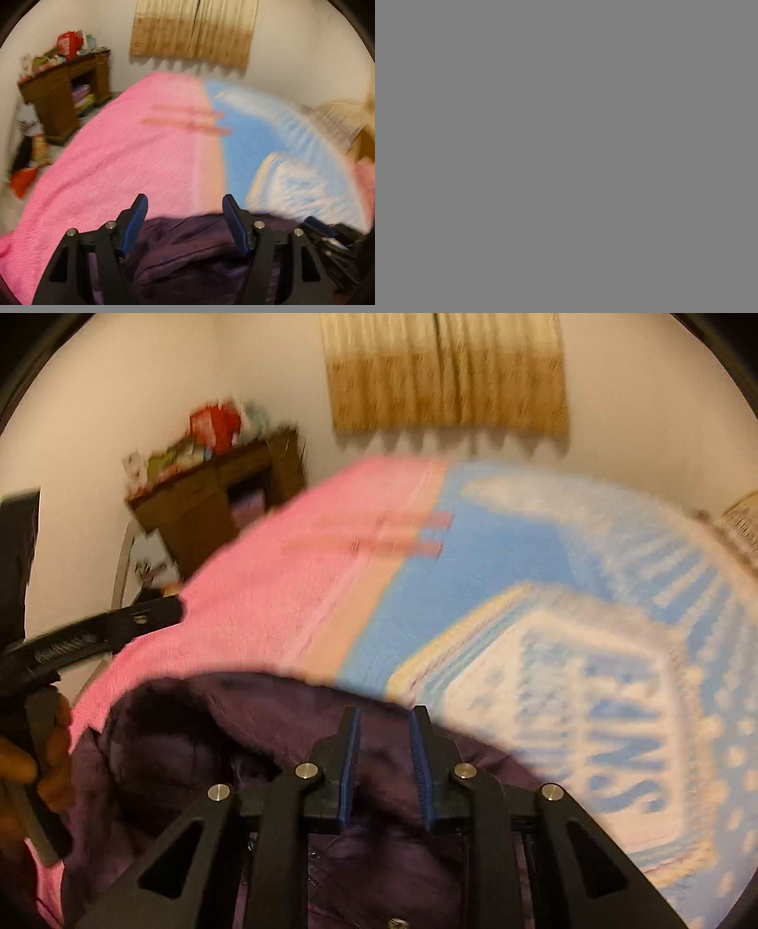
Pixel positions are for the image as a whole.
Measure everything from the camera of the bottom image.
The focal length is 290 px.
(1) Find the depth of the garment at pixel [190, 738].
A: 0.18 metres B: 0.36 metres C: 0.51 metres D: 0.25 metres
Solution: A
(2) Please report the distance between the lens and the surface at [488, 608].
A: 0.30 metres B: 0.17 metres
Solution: A
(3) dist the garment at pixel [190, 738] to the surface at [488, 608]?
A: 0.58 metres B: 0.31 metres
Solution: B
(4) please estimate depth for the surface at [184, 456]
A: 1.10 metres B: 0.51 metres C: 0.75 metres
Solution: A
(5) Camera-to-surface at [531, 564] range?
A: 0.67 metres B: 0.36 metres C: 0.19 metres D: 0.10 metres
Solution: B
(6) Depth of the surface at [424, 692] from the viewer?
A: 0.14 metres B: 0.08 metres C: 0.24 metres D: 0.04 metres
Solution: C
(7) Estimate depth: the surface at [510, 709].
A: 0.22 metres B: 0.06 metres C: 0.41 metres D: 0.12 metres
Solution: A
